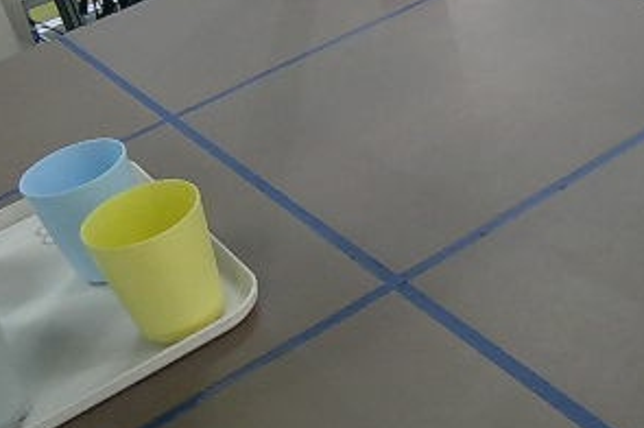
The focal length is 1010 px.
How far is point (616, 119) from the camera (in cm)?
75.4
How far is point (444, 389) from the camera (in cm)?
54.6
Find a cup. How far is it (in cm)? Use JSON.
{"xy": [149, 239], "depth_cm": 59.3}
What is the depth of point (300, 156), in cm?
83.4
